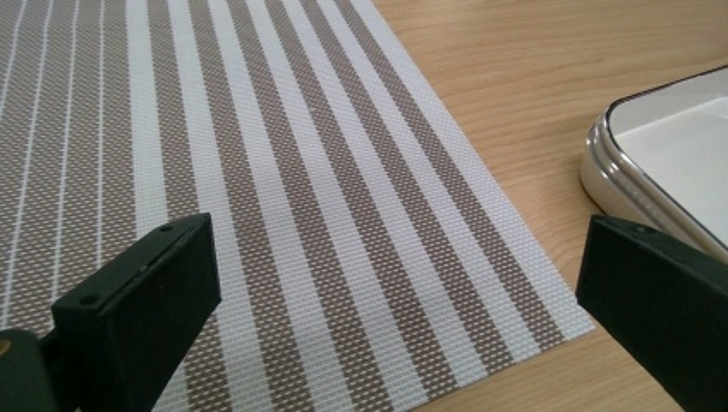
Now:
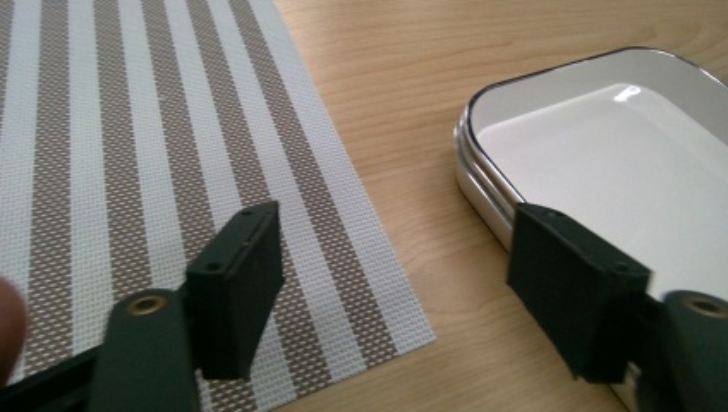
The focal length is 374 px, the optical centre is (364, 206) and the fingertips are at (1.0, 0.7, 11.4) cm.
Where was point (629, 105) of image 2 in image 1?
out of view
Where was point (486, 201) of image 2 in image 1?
[626, 205]
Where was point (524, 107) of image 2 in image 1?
[649, 117]
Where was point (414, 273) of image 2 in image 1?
[563, 269]
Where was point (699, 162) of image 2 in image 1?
out of view
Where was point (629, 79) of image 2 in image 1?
out of view
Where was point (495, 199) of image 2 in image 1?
[638, 203]
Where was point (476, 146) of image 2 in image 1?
[618, 151]
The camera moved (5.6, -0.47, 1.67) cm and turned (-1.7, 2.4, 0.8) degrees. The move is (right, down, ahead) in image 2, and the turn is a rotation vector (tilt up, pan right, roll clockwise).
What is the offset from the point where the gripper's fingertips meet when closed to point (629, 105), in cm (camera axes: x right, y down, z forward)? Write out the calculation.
In image 1: out of view, so can't triangulate
Depth: about 20.5 cm
Right of the camera: about 14.7 cm
Down from the camera: about -5.6 cm
Offset = (right, down, depth) - fingertips = (14.7, -5.6, 20.5) - (1.0, 0.7, 11.4) = (13.7, -6.3, 9.1) cm
Between the fingers? no
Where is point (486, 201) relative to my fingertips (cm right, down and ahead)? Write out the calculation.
In image 1: (626, 205)
Lens distortion: small
Corrected for the turn = (626, 205) rotated by (1.7, -2.4, -0.8) degrees = (603, 191)
Parallax in x = 603 - 486 = 117 px
Pixels from centre = 603 - 364 = 239 px
Depth = (focal length * move right - pixels from centre * move ahead) / parallax = (374 * 5.6 - 239 * 1.67) / 117 = (2094.4 - 399.13) / 117 = 1695.27 / 117 = 14.5 cm
Right of the camera = (x - centre x) * depth / focal length = (486 - 364) * 14.5 / 374 = 4.7 cm
Down from the camera = (y - centre y) * depth / focal length = (201 - 206) * 14.5 / 374 = -0.2 cm
Offset = (right, down, depth) - fingertips = (4.7, -0.2, 14.5) - (1.0, 0.7, 11.4) = (3.7, -0.9, 3.1) cm
Between the fingers? no
